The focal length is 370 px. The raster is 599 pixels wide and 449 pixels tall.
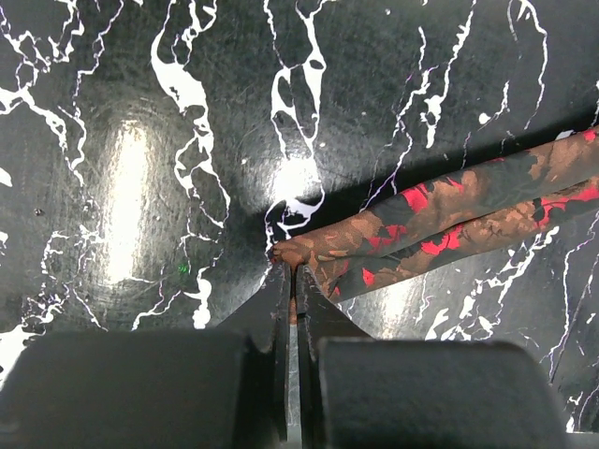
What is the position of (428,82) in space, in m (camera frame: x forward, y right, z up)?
(0.187, 0.066, 0.075)

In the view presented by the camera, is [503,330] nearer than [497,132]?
No

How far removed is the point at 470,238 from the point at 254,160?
0.382 feet

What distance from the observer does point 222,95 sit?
0.554 feet

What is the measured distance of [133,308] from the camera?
0.182 m

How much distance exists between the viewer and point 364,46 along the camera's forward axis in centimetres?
17.7

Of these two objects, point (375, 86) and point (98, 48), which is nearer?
point (98, 48)

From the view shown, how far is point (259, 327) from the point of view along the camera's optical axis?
0.085 m

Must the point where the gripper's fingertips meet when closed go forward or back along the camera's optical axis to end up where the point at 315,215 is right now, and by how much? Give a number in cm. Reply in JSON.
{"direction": "forward", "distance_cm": 4.1}

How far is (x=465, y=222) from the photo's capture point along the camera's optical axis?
0.611 feet

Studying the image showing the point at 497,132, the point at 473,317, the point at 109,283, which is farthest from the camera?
the point at 473,317

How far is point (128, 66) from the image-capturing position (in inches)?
6.23

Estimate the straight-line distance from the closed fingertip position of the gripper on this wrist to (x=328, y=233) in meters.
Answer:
0.034

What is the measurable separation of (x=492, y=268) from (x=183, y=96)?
0.198 m

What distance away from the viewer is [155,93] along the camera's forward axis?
0.163 meters

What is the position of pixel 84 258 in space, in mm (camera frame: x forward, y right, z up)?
(172, -103, -15)

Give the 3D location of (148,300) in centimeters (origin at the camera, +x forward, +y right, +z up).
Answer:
(18.2, -7.7, -3.7)

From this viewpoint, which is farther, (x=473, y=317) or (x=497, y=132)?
(x=473, y=317)

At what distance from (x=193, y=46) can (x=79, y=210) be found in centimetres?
9.1

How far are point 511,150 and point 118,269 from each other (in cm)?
22.0

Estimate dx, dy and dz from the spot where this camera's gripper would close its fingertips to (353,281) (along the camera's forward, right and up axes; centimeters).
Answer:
(3.9, 2.9, -0.8)

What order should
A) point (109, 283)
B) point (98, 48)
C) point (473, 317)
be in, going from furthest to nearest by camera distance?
point (473, 317) → point (109, 283) → point (98, 48)

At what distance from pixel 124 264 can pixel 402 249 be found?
138 millimetres

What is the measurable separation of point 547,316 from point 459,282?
2.99 inches

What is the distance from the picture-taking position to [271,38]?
0.168m

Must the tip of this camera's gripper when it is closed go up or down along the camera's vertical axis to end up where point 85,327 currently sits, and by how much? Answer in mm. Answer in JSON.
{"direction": "down", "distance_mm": 30}

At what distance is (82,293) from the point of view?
17.5 cm
